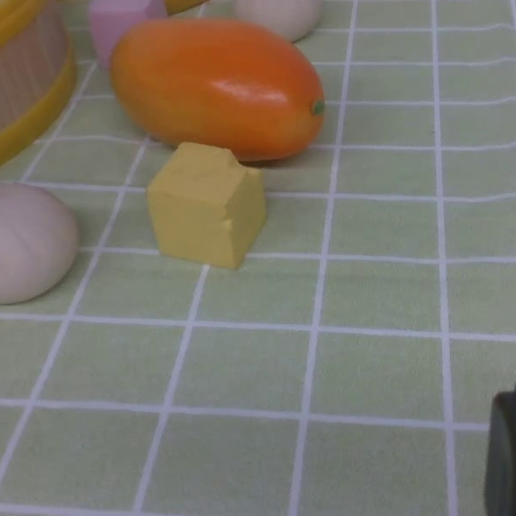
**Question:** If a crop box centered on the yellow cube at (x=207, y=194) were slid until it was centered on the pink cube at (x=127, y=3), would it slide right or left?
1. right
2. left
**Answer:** 2

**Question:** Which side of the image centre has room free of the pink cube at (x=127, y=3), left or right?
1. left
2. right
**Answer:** 2

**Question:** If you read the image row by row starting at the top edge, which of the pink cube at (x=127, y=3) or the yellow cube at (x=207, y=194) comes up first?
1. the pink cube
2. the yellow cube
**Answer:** 1

